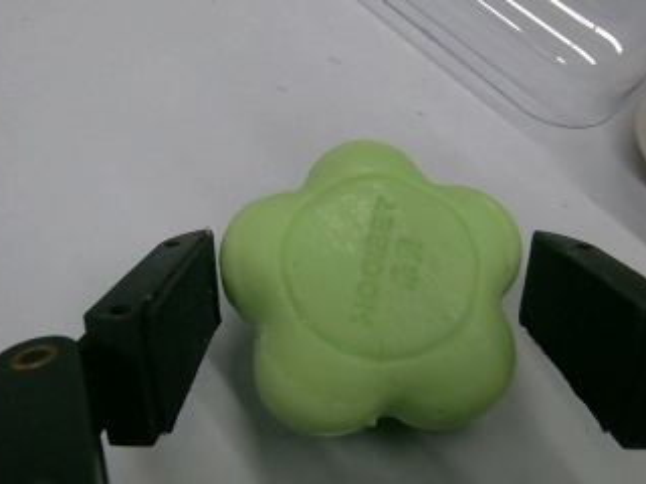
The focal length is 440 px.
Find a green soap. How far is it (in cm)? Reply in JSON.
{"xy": [370, 259], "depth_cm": 8.3}
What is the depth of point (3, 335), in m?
0.110
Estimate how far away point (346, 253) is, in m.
0.084
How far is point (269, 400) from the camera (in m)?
0.081
